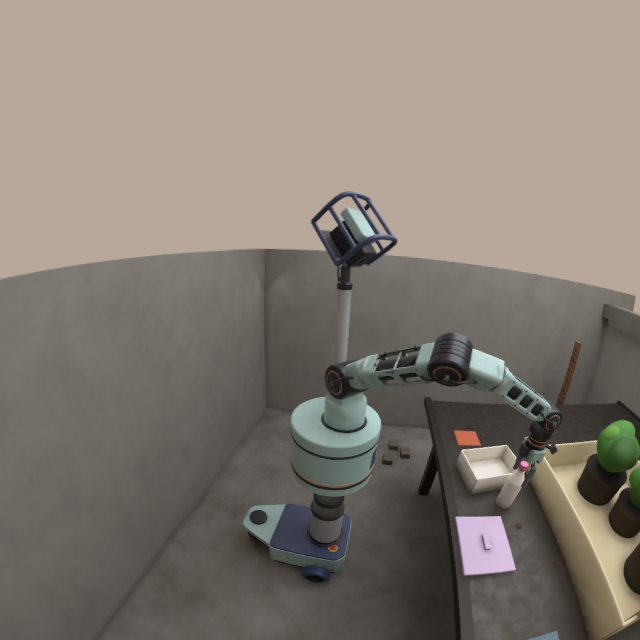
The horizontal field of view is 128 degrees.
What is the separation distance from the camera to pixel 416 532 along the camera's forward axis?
55.62 inches

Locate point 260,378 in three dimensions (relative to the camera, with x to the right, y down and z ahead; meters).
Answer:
(-0.565, 0.556, 2.653)

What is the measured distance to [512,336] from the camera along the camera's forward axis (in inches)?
85.67

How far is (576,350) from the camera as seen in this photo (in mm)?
1770

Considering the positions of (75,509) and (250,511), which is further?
(250,511)

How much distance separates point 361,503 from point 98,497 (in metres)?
1.60

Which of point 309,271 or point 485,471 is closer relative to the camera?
point 485,471

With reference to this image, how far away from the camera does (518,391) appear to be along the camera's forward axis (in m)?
0.60

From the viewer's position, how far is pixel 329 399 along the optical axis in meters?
0.98

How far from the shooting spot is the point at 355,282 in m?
2.37

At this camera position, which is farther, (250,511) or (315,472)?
(250,511)

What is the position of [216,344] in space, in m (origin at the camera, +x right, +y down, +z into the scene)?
(-0.688, 0.163, 1.823)

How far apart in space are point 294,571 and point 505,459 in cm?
125.6

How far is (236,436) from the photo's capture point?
86.21 inches

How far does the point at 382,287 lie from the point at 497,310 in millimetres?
1048

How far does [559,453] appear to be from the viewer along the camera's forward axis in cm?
91.7

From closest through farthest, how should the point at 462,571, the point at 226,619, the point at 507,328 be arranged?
the point at 462,571 < the point at 226,619 < the point at 507,328

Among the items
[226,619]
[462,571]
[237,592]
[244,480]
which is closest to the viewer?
[462,571]

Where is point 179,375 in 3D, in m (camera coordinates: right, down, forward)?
(-0.776, 0.307, 1.439)

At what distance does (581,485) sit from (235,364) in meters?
2.31

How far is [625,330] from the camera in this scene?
5.146ft

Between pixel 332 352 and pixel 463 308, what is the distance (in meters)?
1.22

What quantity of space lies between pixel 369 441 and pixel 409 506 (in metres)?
1.23
